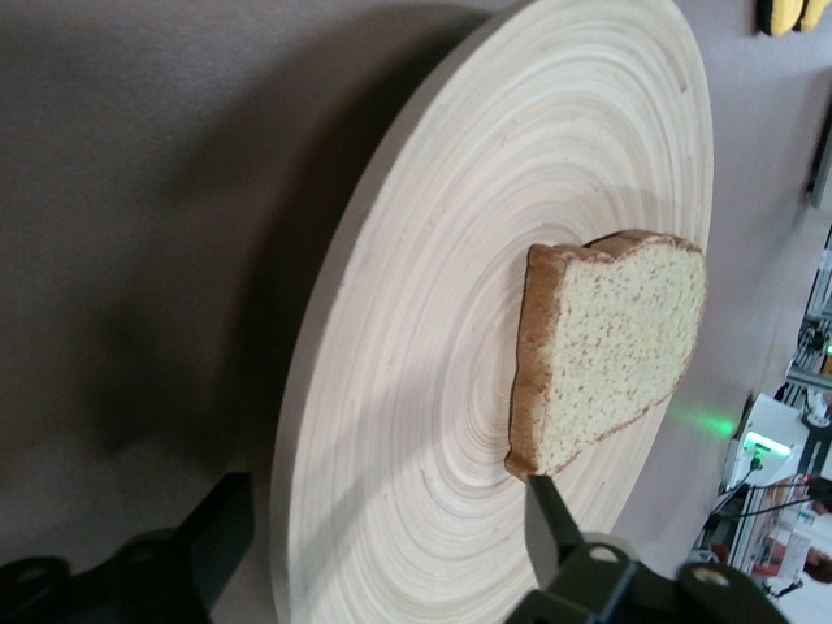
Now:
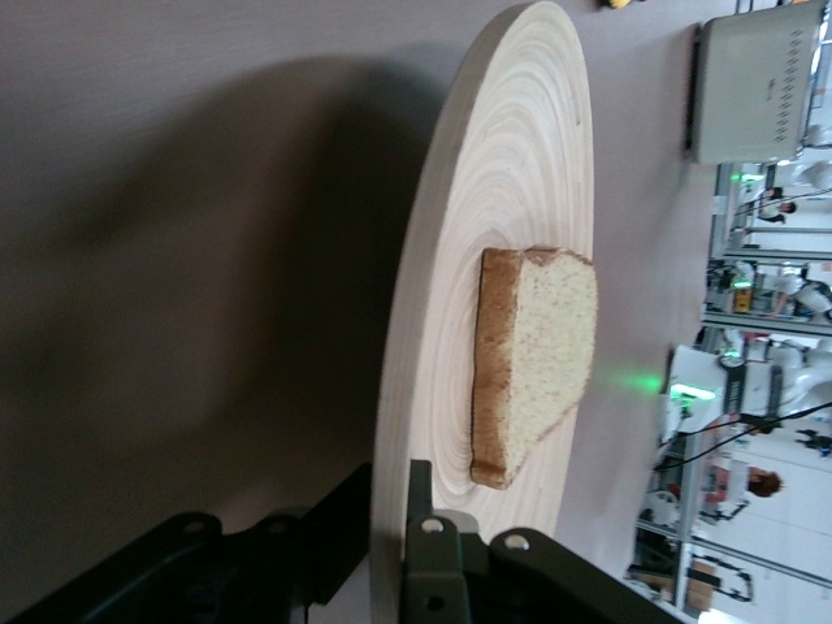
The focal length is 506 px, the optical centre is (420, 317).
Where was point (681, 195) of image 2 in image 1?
[792, 239]
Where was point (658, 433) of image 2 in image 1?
[722, 480]
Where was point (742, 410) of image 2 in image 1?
[822, 473]
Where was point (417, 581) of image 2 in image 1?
on the gripper
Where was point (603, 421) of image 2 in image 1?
[676, 448]
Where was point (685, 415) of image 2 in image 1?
[755, 466]
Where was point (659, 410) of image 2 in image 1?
[728, 456]
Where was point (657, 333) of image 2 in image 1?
[740, 376]
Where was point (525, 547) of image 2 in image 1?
on the gripper
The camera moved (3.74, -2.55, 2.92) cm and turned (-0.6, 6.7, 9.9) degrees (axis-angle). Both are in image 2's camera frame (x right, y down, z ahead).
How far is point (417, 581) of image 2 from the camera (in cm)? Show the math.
Match in image 1: it moves with the camera, so can't triangulate
Estimated depth ≈ 9.2 cm
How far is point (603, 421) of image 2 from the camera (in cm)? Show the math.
Match in image 1: (676, 448)
Lens distortion: small
With the camera's turn undone = (676, 448) rotated by (0.6, -6.7, -9.9) degrees = (622, 397)
Shift in y = 397 − 421 = -24 px
Pixels from centre = 397 − 317 = 80 px
Depth = (focal length × move down − pixels from centre × move ahead) / shift = (506 × (-2.55) − 80 × 2.92) / (-24) = (-1290.3 − 233.6) / (-24) = -1523.9 / (-24) = 63.5 cm
